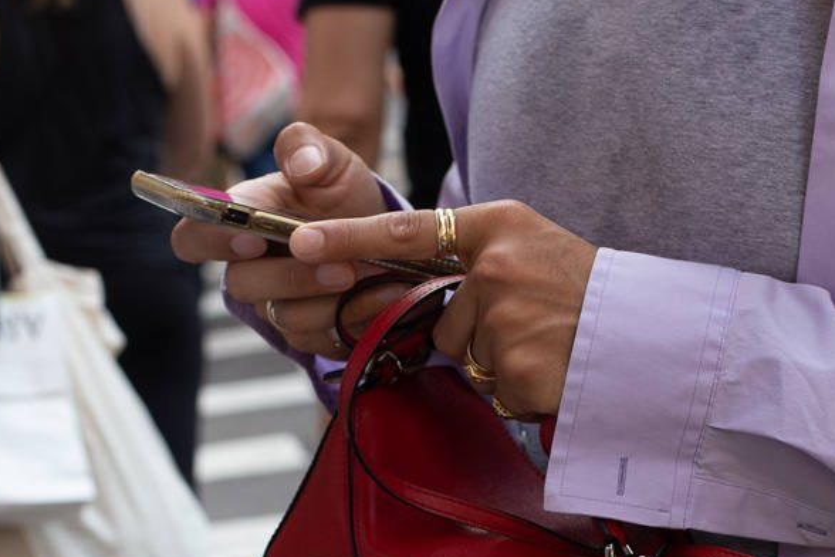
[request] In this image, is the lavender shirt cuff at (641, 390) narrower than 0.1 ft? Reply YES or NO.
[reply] NO.
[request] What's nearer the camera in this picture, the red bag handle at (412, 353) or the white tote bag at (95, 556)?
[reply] The red bag handle.
